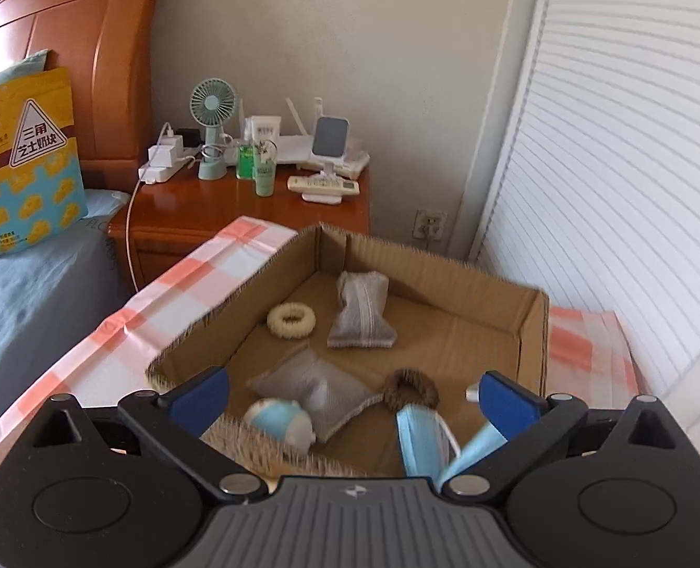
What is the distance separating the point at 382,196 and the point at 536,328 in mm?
754

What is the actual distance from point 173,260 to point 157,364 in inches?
17.87

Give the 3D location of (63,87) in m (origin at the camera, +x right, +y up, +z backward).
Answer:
(-0.500, 0.338, -0.472)

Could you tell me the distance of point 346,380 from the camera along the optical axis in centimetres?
29.6

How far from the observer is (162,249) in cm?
62.9

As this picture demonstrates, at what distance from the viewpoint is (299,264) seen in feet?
1.32

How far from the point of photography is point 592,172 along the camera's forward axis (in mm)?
523

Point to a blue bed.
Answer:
[20, 300]

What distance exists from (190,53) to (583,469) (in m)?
1.03

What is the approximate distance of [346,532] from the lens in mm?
44

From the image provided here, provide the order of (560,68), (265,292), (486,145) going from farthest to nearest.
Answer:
(486,145) > (560,68) > (265,292)

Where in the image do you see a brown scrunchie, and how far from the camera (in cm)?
[411,386], 30.8 cm

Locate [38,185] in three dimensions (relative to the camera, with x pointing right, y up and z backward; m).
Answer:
(-0.564, 0.175, -0.518)

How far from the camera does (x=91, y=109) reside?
2.134ft

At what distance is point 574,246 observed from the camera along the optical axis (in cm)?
57.8

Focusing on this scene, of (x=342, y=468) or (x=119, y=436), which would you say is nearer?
(x=119, y=436)

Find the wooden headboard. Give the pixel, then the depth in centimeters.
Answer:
(108, 39), 58.4 centimeters

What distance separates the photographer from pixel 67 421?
0.222 ft

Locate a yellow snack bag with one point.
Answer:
(20, 159)

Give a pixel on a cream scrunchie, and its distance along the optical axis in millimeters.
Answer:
(292,321), 365 millimeters

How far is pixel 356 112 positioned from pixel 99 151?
0.62 meters

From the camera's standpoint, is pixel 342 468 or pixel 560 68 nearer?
pixel 342 468

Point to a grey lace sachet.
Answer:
[364, 310]
